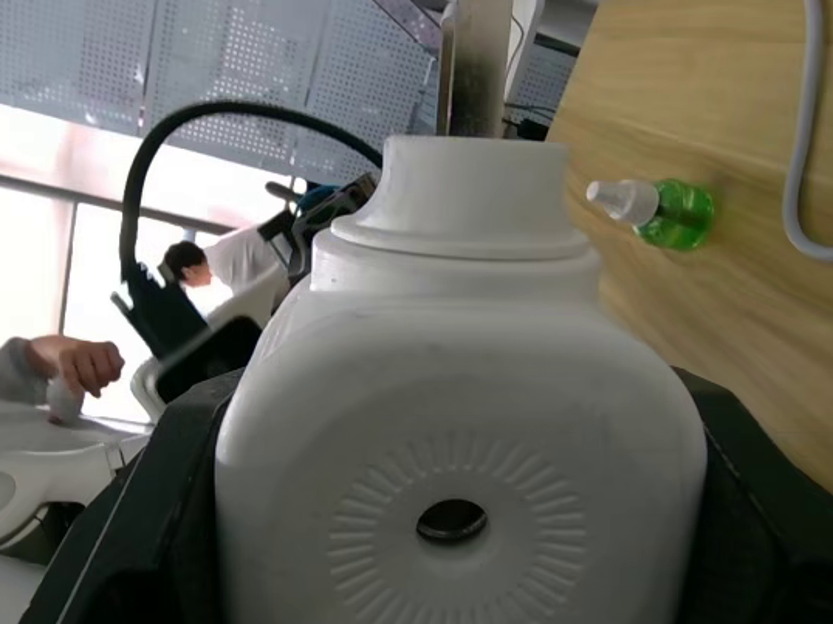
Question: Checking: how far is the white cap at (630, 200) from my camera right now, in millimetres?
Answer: Roughly 390 mm

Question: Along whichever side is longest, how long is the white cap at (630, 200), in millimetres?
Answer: Roughly 44 mm

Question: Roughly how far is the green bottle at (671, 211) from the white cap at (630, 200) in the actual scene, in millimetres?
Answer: Roughly 28 mm

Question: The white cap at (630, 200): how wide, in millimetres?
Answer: Roughly 27 mm

